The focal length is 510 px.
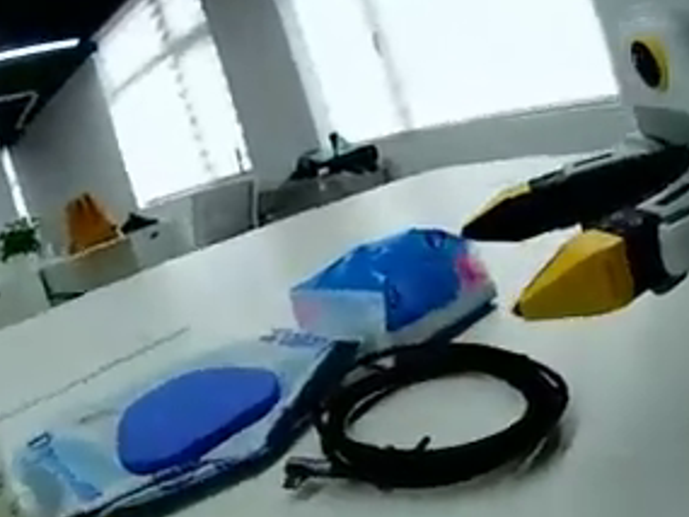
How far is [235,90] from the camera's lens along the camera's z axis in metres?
3.632

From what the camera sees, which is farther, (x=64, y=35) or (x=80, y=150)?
(x=80, y=150)

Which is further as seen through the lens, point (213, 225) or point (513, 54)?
point (213, 225)

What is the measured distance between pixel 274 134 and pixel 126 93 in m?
2.069

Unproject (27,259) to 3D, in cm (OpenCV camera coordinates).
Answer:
(-232.5, -4.1, 329.4)

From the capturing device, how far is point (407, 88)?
2831 millimetres

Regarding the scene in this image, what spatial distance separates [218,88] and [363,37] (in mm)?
1413

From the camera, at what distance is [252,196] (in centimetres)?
325.1

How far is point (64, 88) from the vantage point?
16.784 feet

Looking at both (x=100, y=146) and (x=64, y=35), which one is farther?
(x=100, y=146)

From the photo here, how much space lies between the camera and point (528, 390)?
0.838 feet

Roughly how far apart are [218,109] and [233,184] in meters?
1.018

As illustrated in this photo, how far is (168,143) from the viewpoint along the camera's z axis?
4.364m

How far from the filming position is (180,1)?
12.294ft

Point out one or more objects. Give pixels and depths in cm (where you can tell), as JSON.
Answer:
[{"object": "blue disc", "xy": [177, 428], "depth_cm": 27.3}, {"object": "coiled black cable", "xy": [446, 414]}, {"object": "blue wipes pack", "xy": [400, 288], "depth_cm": 34.9}]

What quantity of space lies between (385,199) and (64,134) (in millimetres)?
5347

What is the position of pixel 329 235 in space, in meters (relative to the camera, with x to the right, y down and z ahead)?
(-0.027, -0.043, 0.979)

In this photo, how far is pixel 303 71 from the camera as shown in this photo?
321.5 centimetres
